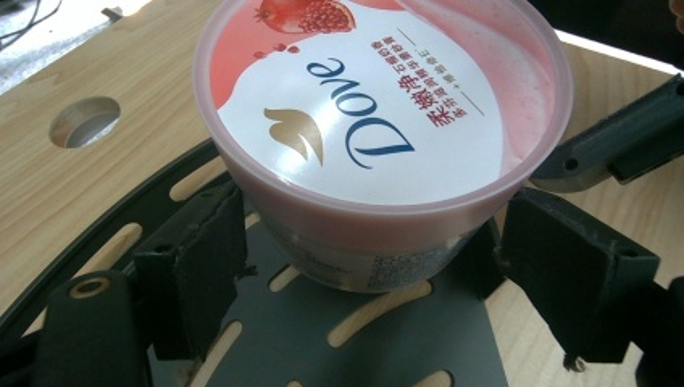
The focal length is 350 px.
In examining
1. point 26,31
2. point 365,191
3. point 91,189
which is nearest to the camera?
point 365,191

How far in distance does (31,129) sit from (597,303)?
0.34 m

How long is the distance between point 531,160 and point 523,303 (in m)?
0.13

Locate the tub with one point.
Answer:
(379, 129)

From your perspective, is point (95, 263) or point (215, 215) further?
point (95, 263)

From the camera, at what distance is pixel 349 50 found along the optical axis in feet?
0.26

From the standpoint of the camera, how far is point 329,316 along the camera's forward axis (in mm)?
169

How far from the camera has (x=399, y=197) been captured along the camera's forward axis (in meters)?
0.06

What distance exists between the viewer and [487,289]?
0.16m

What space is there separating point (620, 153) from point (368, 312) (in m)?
0.12

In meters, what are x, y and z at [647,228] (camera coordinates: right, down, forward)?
(0.161, 0.018, 0.183)

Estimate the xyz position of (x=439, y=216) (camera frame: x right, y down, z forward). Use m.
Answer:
(0.017, 0.004, 0.062)

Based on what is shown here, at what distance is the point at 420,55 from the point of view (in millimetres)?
77

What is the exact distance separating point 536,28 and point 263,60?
6.3 centimetres

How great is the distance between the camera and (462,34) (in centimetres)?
8.0

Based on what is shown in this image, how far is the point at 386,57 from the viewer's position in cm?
7.7

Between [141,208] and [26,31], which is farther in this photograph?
[26,31]

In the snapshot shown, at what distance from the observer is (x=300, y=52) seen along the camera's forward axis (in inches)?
3.05
